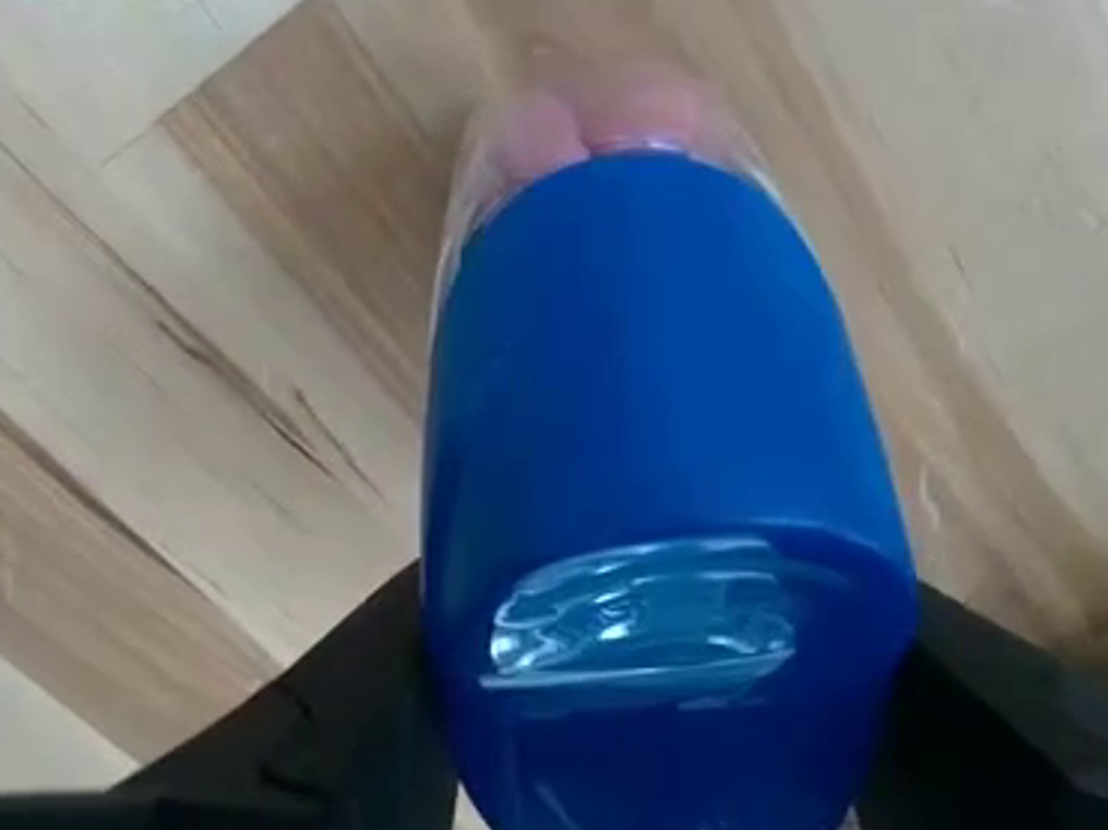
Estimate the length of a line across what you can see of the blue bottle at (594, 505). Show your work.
Physical span ≈ 3.8 cm
Opposite edges: (423, 542), (877, 445)
Span in the image = sqrt((877 - 423)^2 + (542 - 445)^2) = 464 px
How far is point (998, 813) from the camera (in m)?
0.066
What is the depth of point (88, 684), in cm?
20.5
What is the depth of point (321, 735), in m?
0.066
